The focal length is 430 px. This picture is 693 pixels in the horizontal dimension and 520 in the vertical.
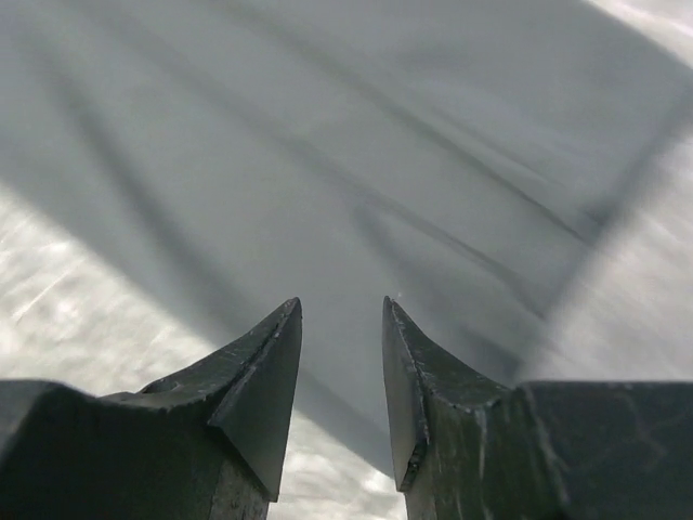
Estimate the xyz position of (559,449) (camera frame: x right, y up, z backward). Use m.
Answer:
(0.015, -0.014, -0.031)

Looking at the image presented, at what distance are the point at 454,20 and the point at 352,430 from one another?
20.8cm

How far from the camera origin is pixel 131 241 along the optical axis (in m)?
0.24

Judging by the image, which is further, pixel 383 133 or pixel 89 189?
pixel 89 189

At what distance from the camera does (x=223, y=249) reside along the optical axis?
0.23 metres

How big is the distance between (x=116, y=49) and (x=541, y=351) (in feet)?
0.90

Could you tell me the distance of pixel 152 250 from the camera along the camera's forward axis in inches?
9.28

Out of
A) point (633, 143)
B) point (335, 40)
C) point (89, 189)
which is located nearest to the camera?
point (633, 143)

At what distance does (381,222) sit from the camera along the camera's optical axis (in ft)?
0.69

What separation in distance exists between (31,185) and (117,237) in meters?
0.07

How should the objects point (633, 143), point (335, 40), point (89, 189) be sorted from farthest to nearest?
point (89, 189) > point (335, 40) > point (633, 143)

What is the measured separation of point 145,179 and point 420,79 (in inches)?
6.14

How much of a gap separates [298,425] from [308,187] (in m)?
0.12

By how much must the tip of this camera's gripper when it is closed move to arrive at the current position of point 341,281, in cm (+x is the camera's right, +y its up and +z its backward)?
(-0.2, 0.7, -6.8)

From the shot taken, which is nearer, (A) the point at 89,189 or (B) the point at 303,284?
(B) the point at 303,284

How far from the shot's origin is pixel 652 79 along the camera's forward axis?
185mm

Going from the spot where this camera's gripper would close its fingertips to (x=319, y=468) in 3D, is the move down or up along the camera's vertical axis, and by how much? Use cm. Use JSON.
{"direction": "down", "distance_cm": 9.3}

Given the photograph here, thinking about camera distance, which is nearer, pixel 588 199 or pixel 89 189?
pixel 588 199

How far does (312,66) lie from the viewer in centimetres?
21.3

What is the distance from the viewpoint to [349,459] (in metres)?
0.22

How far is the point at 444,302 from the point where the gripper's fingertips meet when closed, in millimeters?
76

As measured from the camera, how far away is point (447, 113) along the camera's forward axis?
0.20m

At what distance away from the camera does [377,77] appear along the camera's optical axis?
207 millimetres

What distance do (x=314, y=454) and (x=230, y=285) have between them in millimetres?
100

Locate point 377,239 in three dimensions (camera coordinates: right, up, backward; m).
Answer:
(0.011, 0.009, -0.212)

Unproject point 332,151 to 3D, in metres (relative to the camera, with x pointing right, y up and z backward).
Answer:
(-0.011, 0.053, -0.214)

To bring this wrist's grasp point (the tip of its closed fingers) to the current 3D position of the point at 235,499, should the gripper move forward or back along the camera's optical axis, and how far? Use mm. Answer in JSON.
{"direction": "back", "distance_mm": 73}
